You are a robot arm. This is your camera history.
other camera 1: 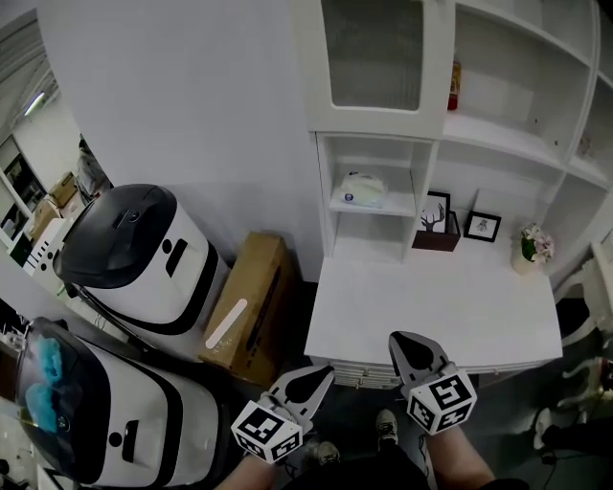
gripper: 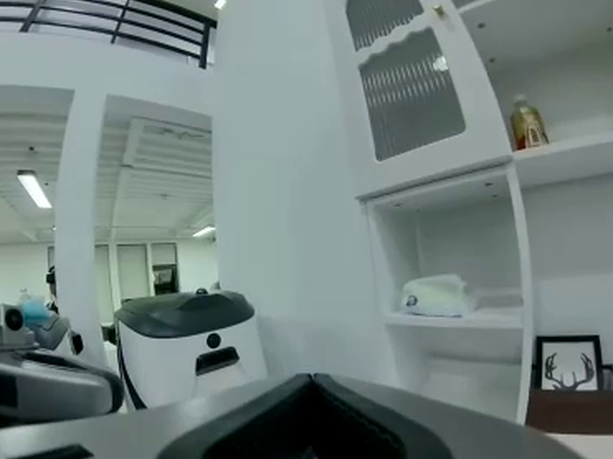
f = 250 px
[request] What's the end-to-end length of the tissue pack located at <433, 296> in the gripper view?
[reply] 4.9 inches or so.
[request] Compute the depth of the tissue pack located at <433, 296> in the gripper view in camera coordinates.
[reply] About 17.1 inches.
